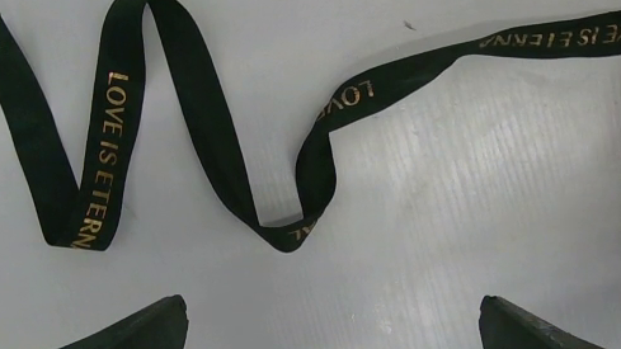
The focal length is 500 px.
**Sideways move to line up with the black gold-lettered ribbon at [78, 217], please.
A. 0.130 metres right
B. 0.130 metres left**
B. 0.130 metres left

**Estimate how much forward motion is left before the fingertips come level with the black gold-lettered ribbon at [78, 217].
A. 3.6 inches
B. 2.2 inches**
A. 3.6 inches

